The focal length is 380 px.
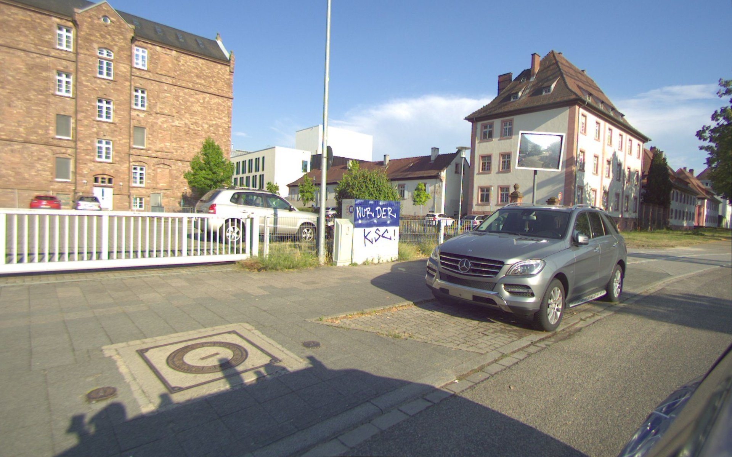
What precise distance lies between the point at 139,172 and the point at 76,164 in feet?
17.3

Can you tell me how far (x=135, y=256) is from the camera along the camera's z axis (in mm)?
8495

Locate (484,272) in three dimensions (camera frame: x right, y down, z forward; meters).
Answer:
(1.67, 0.63, 5.12)

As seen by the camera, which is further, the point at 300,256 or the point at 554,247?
the point at 300,256

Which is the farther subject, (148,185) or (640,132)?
(640,132)

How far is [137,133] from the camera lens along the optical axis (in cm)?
3857

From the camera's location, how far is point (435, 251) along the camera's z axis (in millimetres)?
6341

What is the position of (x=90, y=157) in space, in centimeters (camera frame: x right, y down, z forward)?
(-2545, -608, 3561)

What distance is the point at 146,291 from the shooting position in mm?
5795

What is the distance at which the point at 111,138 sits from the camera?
120 ft

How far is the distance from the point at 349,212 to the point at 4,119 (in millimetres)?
38498

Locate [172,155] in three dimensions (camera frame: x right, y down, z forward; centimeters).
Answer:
(-2019, -704, 4060)

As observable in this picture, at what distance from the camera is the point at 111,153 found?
1447 inches

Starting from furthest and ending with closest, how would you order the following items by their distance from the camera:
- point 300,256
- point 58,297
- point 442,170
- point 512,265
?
1. point 442,170
2. point 300,256
3. point 58,297
4. point 512,265

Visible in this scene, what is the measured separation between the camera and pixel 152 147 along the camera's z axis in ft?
129

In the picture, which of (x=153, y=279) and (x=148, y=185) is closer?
(x=153, y=279)

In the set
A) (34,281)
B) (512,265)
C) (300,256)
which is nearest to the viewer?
(512,265)

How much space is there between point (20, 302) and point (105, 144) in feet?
156

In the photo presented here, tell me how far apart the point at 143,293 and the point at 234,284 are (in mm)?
1428

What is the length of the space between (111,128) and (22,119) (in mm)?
6495

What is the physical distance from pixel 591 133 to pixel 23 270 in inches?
1631

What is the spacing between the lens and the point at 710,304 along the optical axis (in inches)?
269

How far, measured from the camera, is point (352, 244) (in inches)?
373
